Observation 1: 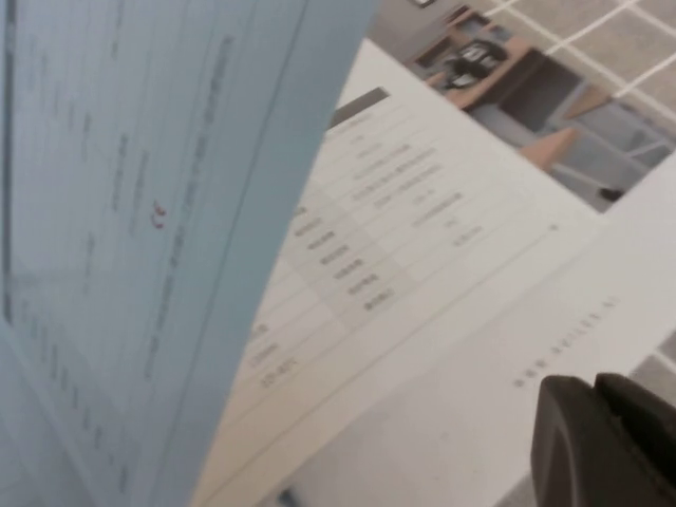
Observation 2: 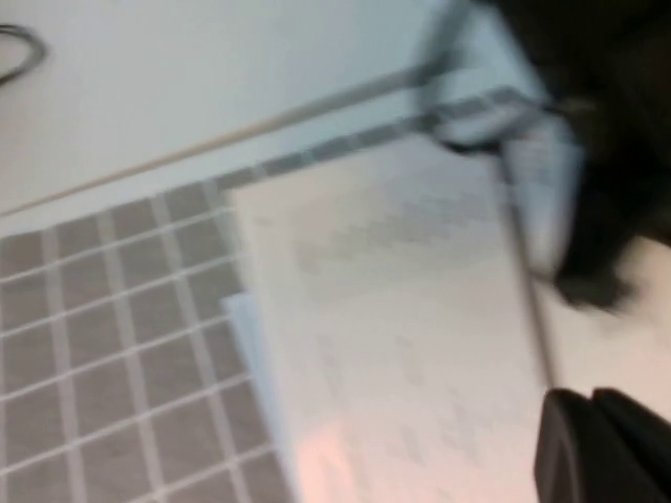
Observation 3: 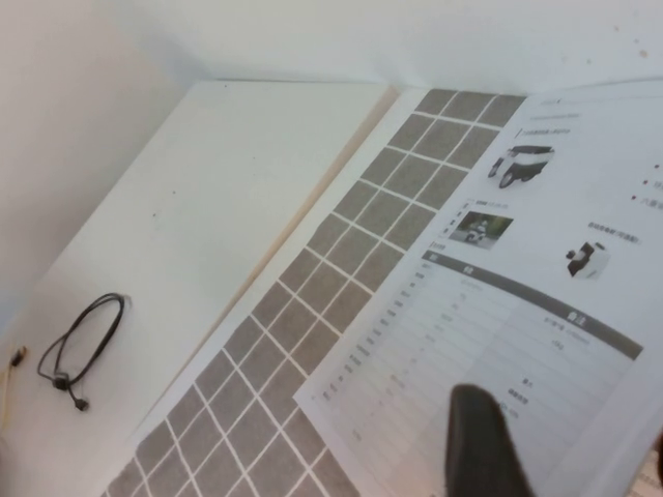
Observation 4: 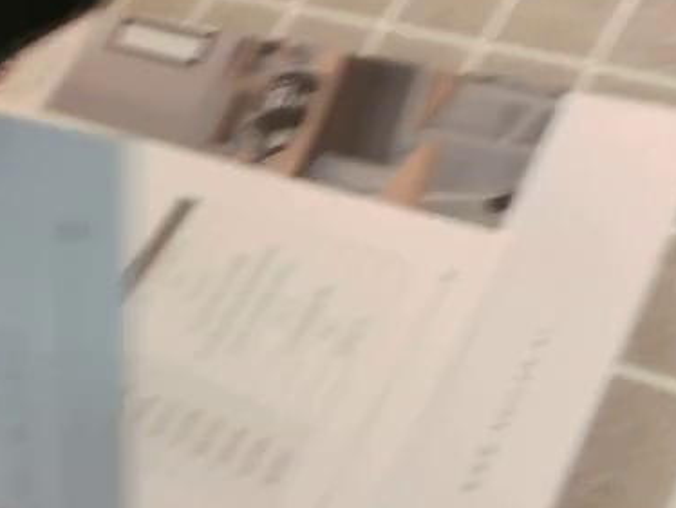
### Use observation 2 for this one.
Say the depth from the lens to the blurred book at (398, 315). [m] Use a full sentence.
The blurred book at (398, 315) lies at roughly 0.364 m from the camera.

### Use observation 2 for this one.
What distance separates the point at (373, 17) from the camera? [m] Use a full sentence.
The distance from the camera to the point at (373, 17) is 0.610 m.

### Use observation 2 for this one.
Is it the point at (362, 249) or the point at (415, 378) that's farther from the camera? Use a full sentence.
Of the point at (362, 249) and the point at (415, 378), the more distant from the viewpoint is the point at (362, 249).

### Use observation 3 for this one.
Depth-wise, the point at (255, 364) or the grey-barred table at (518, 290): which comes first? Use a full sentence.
Out of the point at (255, 364) and the grey-barred table at (518, 290), closest to the camera is the grey-barred table at (518, 290).

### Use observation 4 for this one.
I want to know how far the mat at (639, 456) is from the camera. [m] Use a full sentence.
Along the camera's viewing axis, the mat at (639, 456) is 0.321 m out.

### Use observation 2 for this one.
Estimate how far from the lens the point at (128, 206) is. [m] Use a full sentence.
The estimated depth of the point at (128, 206) from the camera is 0.464 m.

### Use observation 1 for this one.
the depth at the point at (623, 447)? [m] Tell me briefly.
The depth of the point at (623, 447) is 0.085 m.

